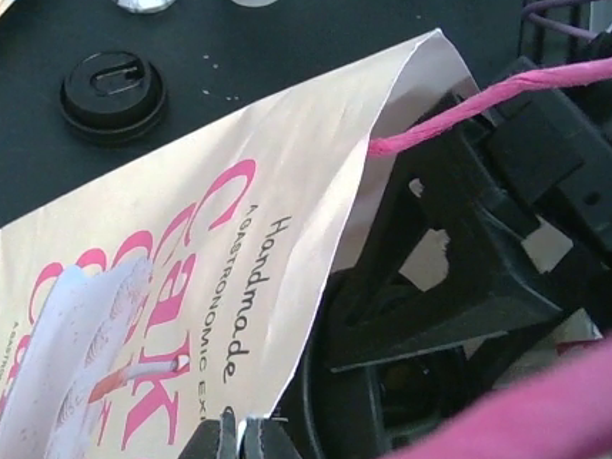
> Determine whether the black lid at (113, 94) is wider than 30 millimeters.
yes
